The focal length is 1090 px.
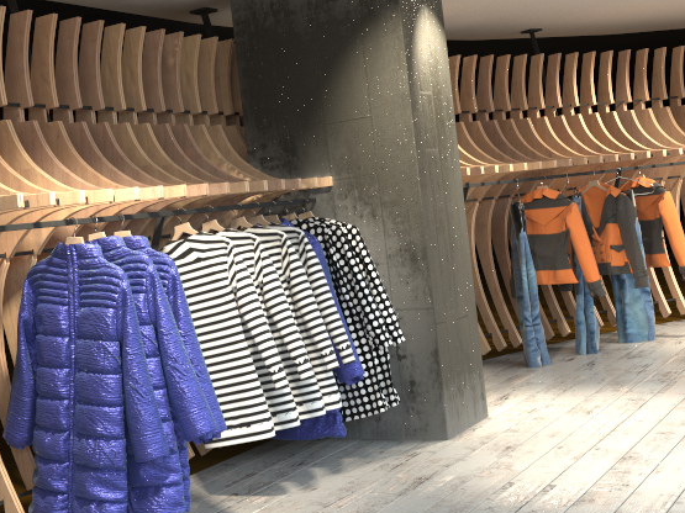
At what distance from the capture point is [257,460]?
243 inches

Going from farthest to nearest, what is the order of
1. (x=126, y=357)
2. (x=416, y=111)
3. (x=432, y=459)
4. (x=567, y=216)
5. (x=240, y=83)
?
1. (x=567, y=216)
2. (x=240, y=83)
3. (x=416, y=111)
4. (x=432, y=459)
5. (x=126, y=357)

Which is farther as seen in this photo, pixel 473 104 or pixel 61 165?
pixel 473 104

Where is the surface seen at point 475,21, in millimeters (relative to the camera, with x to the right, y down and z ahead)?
(1093, -1943, 9138)

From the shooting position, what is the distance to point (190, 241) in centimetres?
525

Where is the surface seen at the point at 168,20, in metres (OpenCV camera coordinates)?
(-1.29, -1.76, 8.02)

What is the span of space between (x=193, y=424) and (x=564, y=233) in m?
4.84

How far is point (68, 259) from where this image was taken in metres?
4.57

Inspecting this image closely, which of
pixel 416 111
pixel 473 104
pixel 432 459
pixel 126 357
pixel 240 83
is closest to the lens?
pixel 126 357

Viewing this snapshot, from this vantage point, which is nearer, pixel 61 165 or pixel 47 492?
pixel 47 492

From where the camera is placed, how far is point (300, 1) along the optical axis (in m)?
6.44

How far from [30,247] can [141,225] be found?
739mm

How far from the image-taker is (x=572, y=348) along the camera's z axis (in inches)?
367

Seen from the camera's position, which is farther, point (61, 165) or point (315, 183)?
point (315, 183)

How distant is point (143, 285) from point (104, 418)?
1.89 feet

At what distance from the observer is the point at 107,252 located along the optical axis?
466cm

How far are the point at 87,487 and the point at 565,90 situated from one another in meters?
6.76

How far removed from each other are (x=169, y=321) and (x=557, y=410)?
3093mm

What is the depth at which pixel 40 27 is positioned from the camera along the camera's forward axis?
215 inches

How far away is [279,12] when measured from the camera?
6512 mm

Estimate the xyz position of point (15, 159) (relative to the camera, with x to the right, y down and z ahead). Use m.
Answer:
(-1.57, -0.46, 5.12)

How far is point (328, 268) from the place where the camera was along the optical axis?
6.08 metres

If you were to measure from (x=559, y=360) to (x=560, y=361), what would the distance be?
6cm
